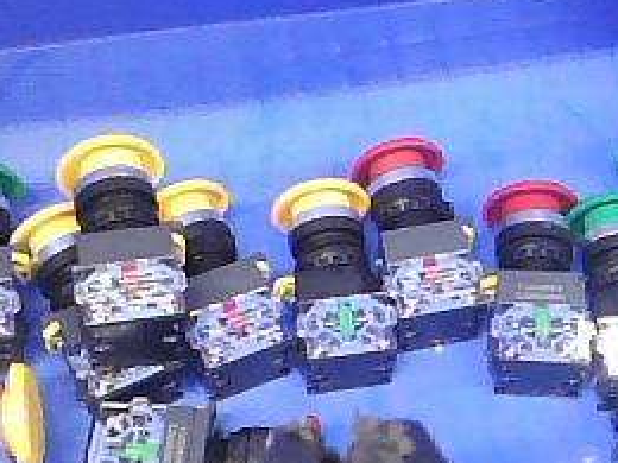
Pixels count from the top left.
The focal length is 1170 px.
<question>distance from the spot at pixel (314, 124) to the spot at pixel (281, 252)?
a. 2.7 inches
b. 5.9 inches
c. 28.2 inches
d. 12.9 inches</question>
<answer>a</answer>
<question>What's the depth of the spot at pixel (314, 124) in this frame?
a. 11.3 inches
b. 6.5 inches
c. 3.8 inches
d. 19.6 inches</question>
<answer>d</answer>
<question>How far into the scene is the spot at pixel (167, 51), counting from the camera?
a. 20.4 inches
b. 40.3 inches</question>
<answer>a</answer>
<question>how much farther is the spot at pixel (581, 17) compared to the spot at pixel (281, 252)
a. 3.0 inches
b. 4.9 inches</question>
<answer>a</answer>
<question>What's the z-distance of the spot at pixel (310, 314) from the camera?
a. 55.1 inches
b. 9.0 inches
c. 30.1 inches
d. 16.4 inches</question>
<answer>d</answer>
